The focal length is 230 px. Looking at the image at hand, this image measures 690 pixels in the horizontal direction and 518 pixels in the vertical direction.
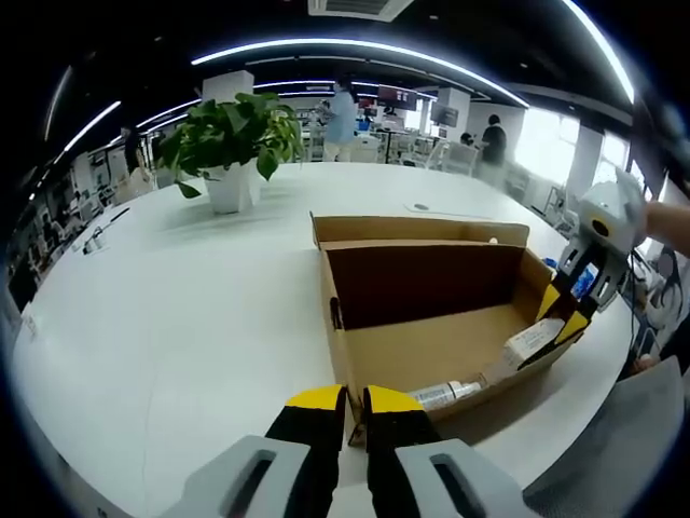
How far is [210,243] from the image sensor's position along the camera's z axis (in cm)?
37.5

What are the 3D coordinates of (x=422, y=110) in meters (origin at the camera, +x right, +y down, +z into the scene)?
(1.614, -4.166, 4.237)

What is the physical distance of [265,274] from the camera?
0.317 m

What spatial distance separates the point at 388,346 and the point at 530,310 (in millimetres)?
226

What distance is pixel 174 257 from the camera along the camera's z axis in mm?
335

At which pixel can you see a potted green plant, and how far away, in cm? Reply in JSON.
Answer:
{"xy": [229, 134], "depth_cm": 32.0}

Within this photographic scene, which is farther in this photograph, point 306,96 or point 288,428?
point 306,96

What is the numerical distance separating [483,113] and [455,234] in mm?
6197

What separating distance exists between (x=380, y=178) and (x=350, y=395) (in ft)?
2.610

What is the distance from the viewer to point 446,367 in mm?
217

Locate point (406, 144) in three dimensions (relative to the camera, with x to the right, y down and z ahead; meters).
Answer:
(1.086, -2.922, 4.133)

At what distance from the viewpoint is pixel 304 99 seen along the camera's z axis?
4.599 m

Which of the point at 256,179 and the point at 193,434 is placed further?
the point at 256,179

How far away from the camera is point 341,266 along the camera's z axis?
21.9 centimetres

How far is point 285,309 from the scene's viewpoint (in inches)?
10.59

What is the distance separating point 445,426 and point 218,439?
0.669ft

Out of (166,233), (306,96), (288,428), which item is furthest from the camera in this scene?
(306,96)

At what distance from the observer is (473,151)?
249.0 cm
